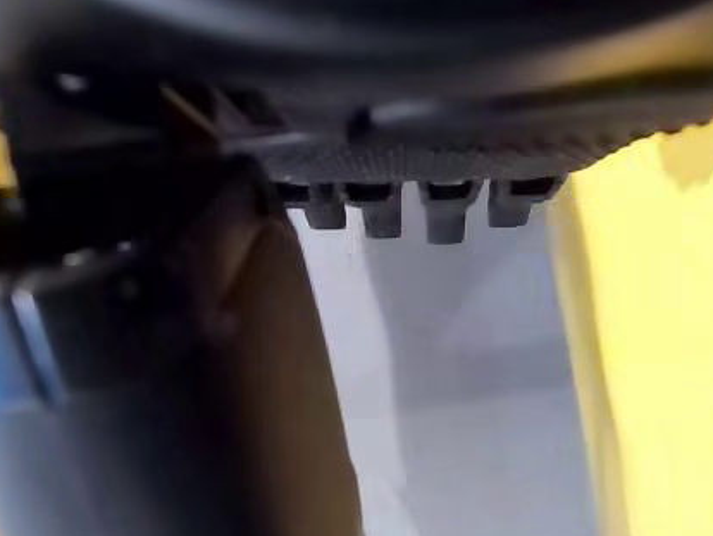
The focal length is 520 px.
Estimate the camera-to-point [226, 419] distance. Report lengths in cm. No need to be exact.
4 cm
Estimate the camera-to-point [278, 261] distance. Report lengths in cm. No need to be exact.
6 cm
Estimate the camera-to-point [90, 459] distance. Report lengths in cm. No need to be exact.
4 cm
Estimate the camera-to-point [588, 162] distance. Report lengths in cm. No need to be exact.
8 cm
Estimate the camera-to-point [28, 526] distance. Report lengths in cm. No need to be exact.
5 cm
